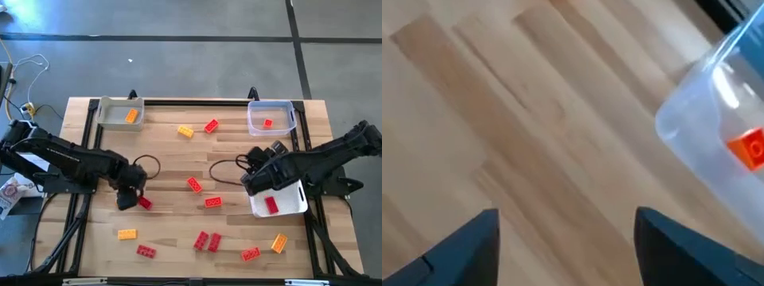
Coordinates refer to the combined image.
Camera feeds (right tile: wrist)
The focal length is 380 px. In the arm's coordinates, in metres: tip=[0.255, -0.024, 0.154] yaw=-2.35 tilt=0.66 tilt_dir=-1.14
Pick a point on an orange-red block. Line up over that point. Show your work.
Orange-red block: pixel (753, 149)
Spot straight below the gripper: (488, 242)
Error right in the picture: about 0.237 m
Error up in the picture: about 0.085 m
Picture right, in the arm's axes = (cos(yaw), sin(yaw)) = (cos(-2.35), sin(-2.35)) = (-0.703, -0.711)
Picture up, in the arm's axes = (-sin(yaw), cos(yaw)) = (0.711, -0.703)
Move = error right * picture right + error up * picture up = 0.237 * (-0.703, -0.711) + 0.085 * (0.711, -0.703) = (-0.106, -0.228) m
Goal = tip + move = (0.255, -0.024) + (-0.106, -0.228) = (0.149, -0.252) m
Length of the move = sqrt((-0.106)^2 + (-0.228)^2) = 0.251 m
Lined up before moving (within 0.02 m)? 0.251 >= 0.02, so no
